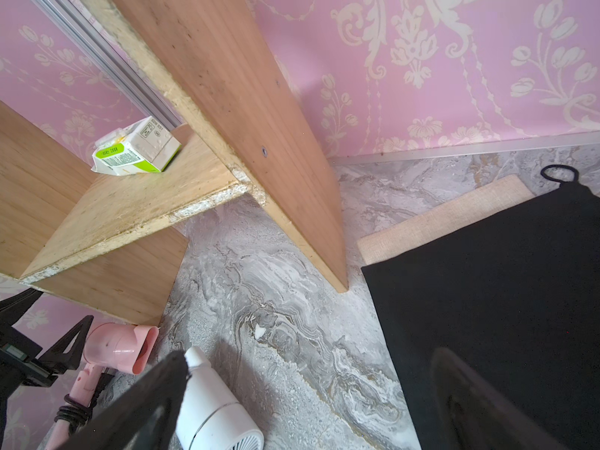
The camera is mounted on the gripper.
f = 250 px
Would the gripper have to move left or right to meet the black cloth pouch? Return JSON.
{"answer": "right"}

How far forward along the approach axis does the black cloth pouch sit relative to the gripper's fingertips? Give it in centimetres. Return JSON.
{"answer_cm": 12.1}

